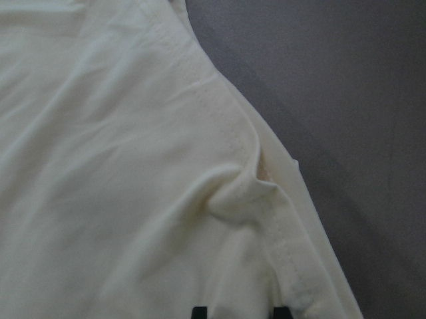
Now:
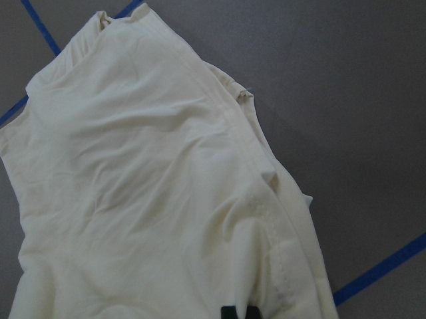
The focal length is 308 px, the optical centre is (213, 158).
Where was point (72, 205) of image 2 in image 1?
out of view
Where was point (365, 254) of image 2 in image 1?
out of view
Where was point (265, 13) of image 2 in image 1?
out of view
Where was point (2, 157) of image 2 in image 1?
out of view
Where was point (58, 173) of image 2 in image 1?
out of view
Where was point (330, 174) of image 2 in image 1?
out of view
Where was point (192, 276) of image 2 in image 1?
out of view
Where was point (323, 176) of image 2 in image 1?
out of view
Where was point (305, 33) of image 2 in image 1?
out of view
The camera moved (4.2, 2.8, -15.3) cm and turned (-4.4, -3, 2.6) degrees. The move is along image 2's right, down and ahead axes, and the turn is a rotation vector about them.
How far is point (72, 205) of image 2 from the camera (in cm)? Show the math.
Match in image 1: out of view, so can't triangulate
Estimated depth: about 33.4 cm
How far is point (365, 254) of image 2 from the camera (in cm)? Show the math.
Match in image 1: out of view, so can't triangulate
Estimated depth: about 27.0 cm
